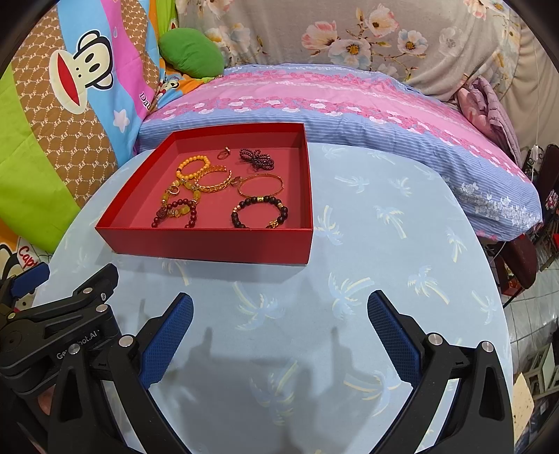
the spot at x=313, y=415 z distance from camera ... 12 cm.
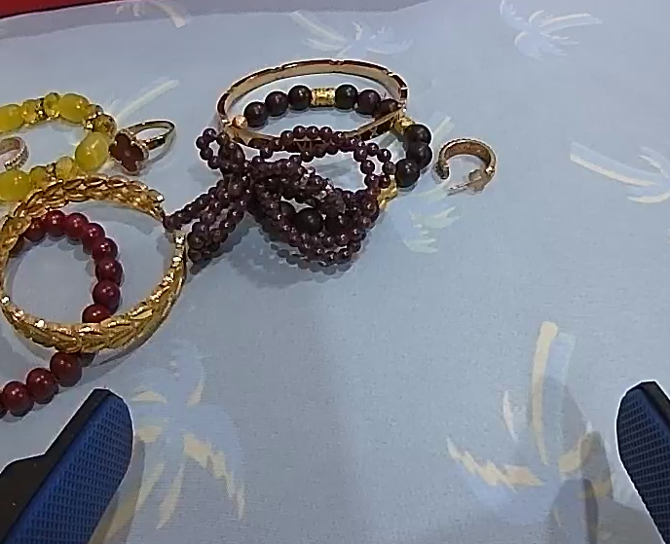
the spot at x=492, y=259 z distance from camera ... 16 cm.
